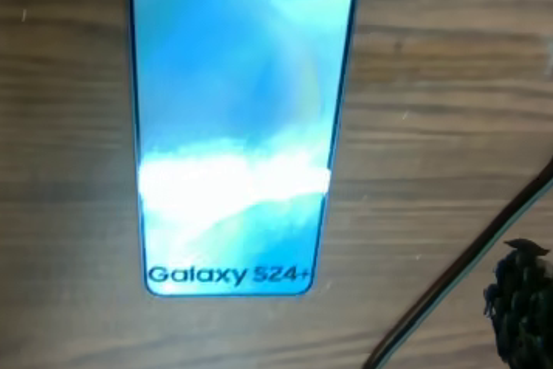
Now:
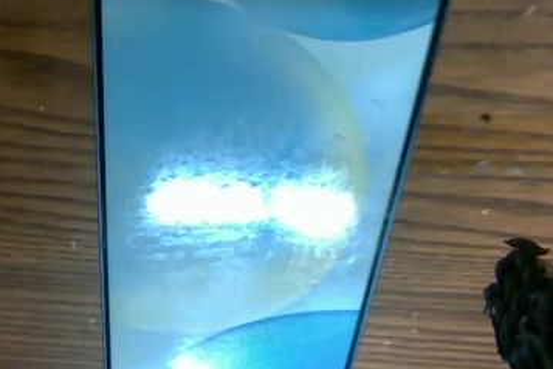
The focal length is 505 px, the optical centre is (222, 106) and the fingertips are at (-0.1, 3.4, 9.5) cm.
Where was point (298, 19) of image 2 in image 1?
out of view
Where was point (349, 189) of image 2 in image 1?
[307, 108]
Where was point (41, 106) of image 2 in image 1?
[89, 59]
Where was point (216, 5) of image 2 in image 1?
out of view
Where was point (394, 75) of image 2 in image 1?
[330, 22]
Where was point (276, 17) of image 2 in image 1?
out of view
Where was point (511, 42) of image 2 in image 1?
out of view
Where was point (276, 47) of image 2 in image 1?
[252, 9]
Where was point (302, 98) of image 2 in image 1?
[271, 43]
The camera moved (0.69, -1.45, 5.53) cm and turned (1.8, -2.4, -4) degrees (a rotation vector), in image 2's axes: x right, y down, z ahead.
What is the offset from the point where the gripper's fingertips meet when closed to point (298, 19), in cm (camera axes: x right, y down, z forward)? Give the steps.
In image 1: out of view, so can't triangulate
Depth by eye ≈ 10.8 cm
Right of the camera = (x − centre x) × depth ÷ focal length = (298 − 222) × 10.8 ÷ 505 = 1.6 cm
Down from the camera = (y − centre y) × depth ÷ focal length = (19 − 106) × 10.8 ÷ 505 = -1.9 cm
Offset = (right, down, depth) − fingertips = (1.6, -1.9, 10.8) − (-0.1, 3.4, 9.5) = (1.7, -5.3, 1.3) cm
Between the fingers? no
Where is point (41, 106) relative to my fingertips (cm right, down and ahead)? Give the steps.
In image 1: (89, 59)
Lens distortion: small
Without the rotation = (89, 59) rotated by (-1.8, 2.4, 4) degrees = (115, 67)
Disparity in x = 115 − 41 = 74 px
Pixels from centre = 115 − 222 = -107 px
Depth = (focal length × move right − pixels from centre × move ahead) ÷ disparity = (505 × 0.69 − (-107) × 5.53) ÷ 74 = (348.45 − (-591.71)) ÷ 74 = 940.16 ÷ 74 = 12.7 cm
Right of the camera = (x − centre x) × depth ÷ focal length = (41 − 222) × 12.7 ÷ 505 = -4.6 cm
Down from the camera = (y − centre y) × depth ÷ focal length = (106 − 106) × 12.7 ÷ 505 = 0.0 cm
Offset = (right, down, depth) − fingertips = (-4.6, 0.0, 12.7) − (-0.1, 3.4, 9.5) = (-4.5, -3.4, 3.2) cm
Between the fingers? no
